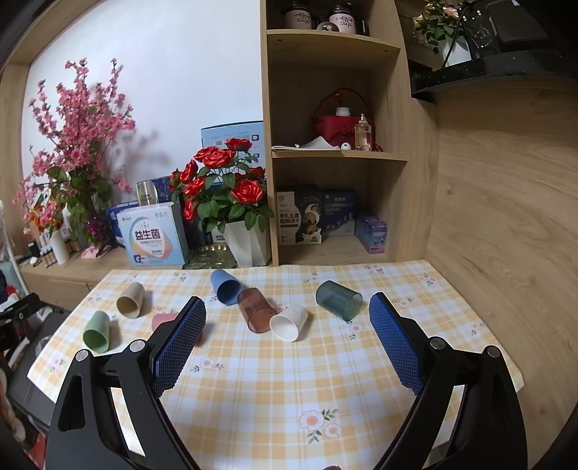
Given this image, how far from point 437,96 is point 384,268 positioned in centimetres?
59.1

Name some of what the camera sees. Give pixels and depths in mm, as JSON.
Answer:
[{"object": "white cup", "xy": [289, 322], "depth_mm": 422}]

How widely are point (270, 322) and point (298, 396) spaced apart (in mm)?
165

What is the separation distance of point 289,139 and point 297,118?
98mm

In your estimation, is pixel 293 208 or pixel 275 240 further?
pixel 293 208

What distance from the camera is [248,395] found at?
30.9 centimetres

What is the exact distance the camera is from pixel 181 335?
8.2 centimetres

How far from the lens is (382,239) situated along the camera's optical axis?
30.56 inches

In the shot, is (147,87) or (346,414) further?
(147,87)

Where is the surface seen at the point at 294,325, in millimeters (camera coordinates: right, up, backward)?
(18, -162, -406)

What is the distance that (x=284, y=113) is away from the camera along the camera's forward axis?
799mm

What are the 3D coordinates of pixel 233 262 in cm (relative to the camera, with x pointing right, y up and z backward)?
(-18.8, -8.0, -79.4)

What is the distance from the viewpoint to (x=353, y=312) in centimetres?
46.7

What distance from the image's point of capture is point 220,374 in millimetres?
348

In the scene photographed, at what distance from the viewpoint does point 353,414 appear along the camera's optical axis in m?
0.261

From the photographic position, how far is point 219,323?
18.80 inches

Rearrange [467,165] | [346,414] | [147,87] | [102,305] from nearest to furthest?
[346,414], [467,165], [102,305], [147,87]

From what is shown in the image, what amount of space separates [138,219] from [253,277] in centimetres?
49.3
